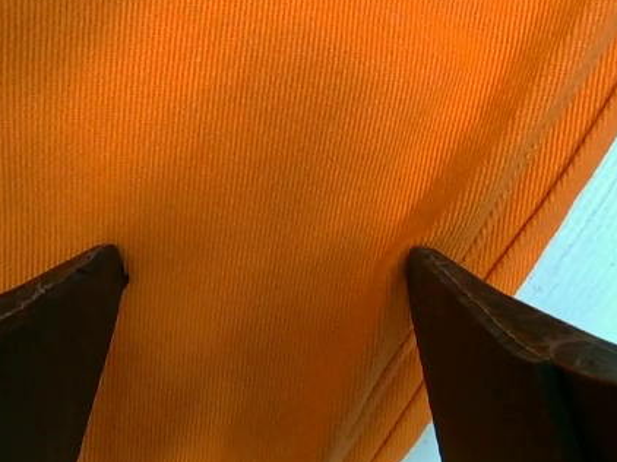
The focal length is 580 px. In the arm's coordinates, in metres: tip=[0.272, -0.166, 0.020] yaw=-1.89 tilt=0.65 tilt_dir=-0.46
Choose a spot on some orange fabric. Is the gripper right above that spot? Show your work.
Orange fabric: pixel (258, 65)
Spot straight below the gripper: (260, 256)
Gap right in the picture ~ -0.001 m
Gap up in the picture ~ 0.049 m
Picture right, in the arm's axes = (cos(yaw), sin(yaw)) = (cos(-1.89), sin(-1.89)) = (-0.314, -0.949)
Picture up, in the arm's axes = (-sin(yaw), cos(yaw)) = (0.949, -0.314)
Move = gap right * picture right + gap up * picture up = -0.001 * (-0.314, -0.949) + 0.049 * (0.949, -0.314) = (0.047, -0.014) m
Goal = tip + move = (0.272, -0.166) + (0.047, -0.014) = (0.319, -0.180) m
Distance to move = sqrt(0.047**2 + (-0.014)**2) = 0.049 m
Lined up (within 0.02 m)? 0.049 >= 0.02, so no
